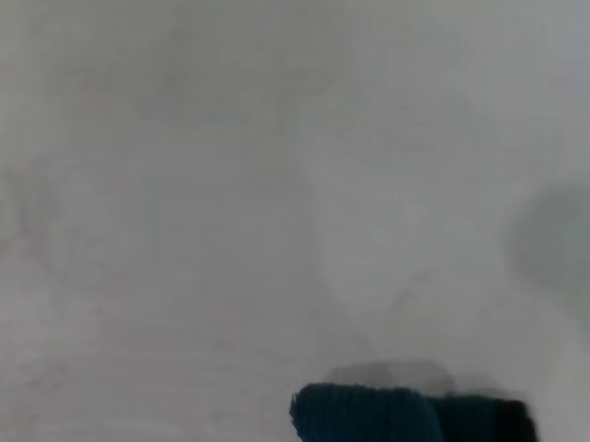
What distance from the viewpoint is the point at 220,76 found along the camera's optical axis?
249mm

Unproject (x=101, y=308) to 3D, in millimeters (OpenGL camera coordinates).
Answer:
(-61, -28, -227)

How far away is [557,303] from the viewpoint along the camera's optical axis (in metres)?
0.221

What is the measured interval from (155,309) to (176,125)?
6.3 centimetres

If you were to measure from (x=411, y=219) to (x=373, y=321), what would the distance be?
0.114 ft

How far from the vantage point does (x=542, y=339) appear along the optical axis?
218 millimetres

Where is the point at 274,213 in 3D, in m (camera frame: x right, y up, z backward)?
(-0.007, 0.002, -0.233)

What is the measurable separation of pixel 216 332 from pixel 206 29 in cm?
10.6

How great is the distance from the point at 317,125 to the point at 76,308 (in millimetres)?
98

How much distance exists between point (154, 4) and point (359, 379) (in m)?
0.148

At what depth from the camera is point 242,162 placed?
239 mm

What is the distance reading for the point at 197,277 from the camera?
22.9cm

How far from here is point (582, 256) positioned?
0.737 feet

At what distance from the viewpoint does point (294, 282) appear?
227 mm

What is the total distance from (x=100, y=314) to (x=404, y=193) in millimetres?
104

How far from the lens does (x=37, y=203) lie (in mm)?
238

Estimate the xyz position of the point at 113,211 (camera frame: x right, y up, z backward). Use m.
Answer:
(-0.059, 0.003, -0.236)

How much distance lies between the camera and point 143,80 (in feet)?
0.818
